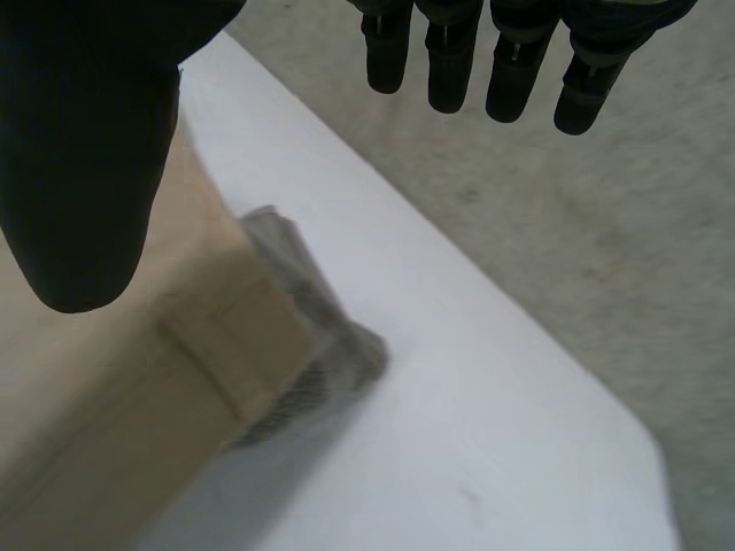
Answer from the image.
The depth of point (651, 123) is 55 centimeters.
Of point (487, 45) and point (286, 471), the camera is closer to point (286, 471).
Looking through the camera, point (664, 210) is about 57 centimeters away.
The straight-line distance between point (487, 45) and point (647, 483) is 59 centimeters.
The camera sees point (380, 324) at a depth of 44 centimeters.
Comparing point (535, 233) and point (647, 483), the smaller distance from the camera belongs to point (647, 483).
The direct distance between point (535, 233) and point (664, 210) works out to 16 centimeters.
